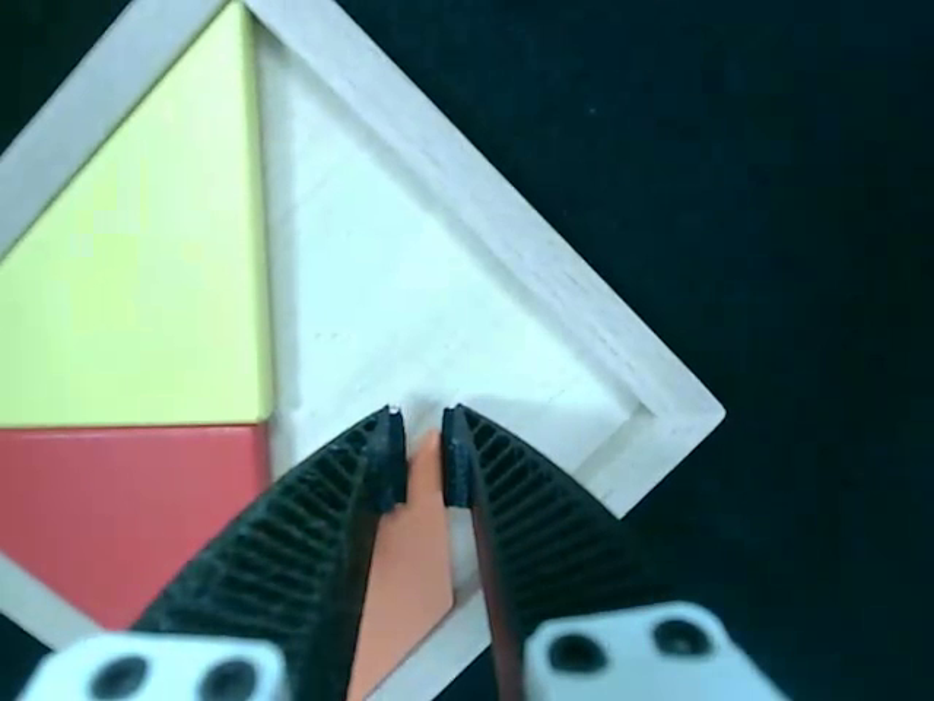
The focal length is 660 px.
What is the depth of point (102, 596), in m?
0.135
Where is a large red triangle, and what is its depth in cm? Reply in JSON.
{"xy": [117, 513], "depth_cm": 13.2}
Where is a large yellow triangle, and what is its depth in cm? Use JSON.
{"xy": [132, 279], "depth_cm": 12.2}
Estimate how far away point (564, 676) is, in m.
0.072
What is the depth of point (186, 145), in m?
0.117
